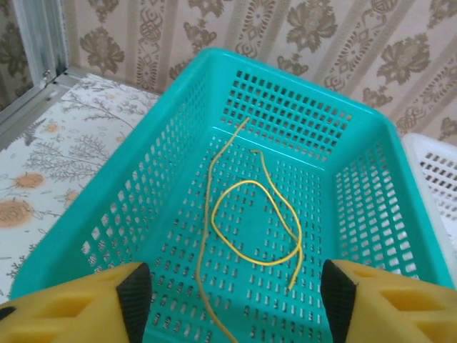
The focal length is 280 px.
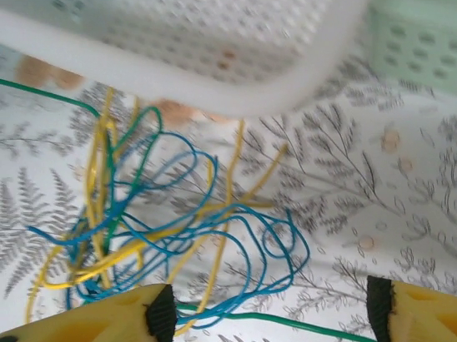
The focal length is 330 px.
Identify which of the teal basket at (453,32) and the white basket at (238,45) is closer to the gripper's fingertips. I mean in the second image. the teal basket
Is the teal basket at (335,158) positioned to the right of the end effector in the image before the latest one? yep
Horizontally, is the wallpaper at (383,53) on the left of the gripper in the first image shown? nope
